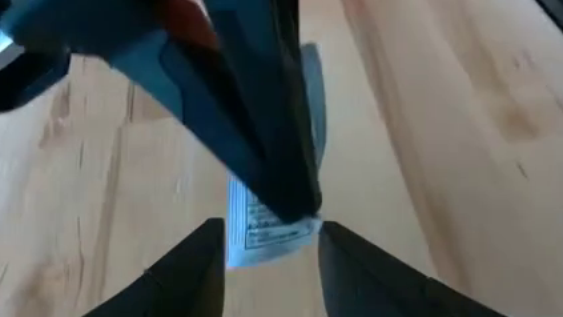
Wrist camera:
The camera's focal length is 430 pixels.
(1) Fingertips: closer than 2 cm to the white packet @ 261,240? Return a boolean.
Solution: True
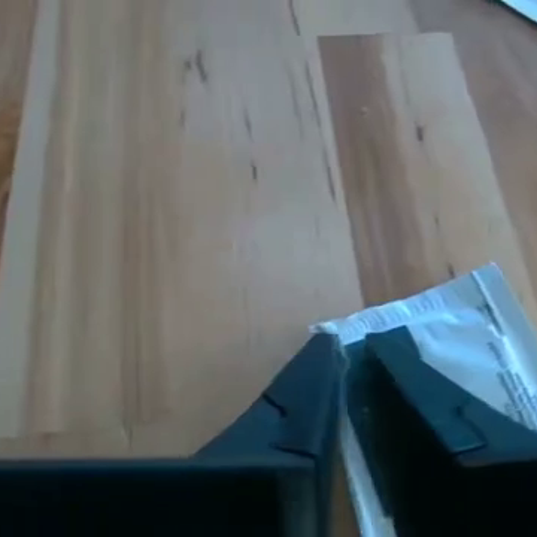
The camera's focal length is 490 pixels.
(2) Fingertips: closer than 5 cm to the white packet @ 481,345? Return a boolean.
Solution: True
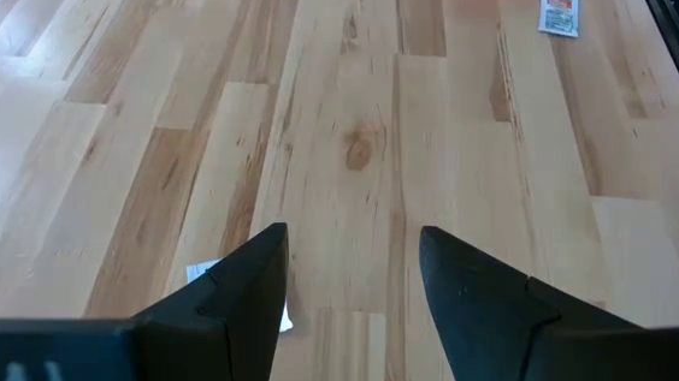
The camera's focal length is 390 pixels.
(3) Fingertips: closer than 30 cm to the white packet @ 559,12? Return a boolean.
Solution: False
